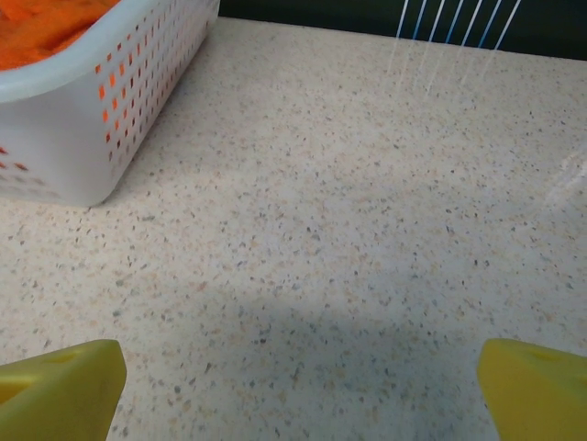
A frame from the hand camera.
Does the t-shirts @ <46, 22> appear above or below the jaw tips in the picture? In the picture, the t-shirts @ <46, 22> is above the jaw tips.
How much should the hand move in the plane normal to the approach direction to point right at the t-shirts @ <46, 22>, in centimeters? In the gripper's frame, pointing the fingers straight at the t-shirts @ <46, 22> calls for a shift of 17.5 cm to the left and 8.8 cm up.
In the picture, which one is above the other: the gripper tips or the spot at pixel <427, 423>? In the picture, the gripper tips are above the spot at pixel <427, 423>.
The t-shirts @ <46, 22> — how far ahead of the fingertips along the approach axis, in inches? Something like 8.5 in.
